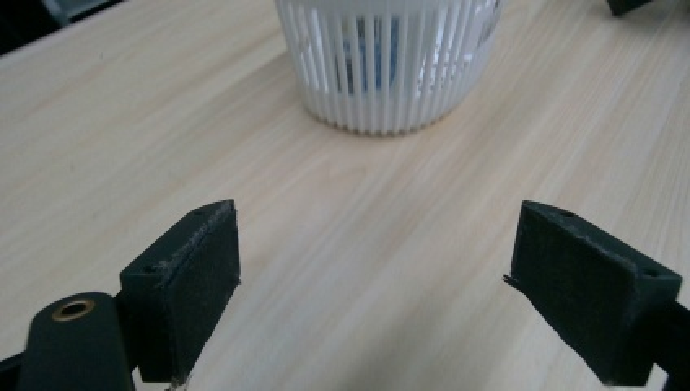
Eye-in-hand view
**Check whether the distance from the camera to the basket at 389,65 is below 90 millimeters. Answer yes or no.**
No

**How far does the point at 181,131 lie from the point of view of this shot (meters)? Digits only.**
0.250

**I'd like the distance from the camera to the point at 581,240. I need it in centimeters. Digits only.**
7.6

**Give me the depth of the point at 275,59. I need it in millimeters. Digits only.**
295

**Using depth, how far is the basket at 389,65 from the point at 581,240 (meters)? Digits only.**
0.139

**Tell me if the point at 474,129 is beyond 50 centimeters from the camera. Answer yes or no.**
No

